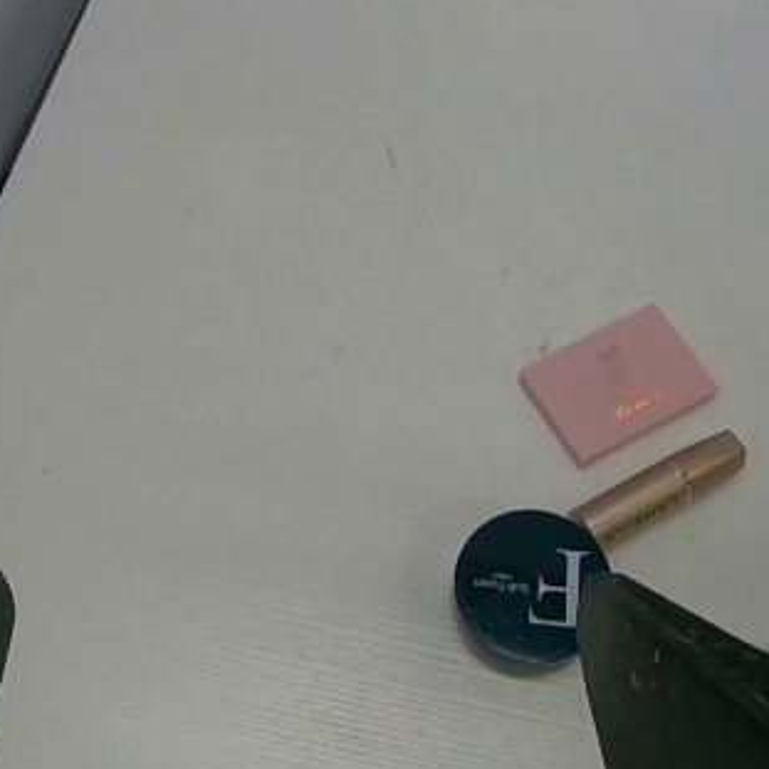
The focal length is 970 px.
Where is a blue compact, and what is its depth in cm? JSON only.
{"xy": [530, 584], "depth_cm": 38.3}
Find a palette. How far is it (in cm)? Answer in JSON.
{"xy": [616, 384], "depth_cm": 43.3}
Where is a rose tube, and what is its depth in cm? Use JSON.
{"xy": [661, 483], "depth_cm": 40.3}
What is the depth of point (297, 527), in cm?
42.3
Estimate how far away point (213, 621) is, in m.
0.41
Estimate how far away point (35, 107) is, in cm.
52.7
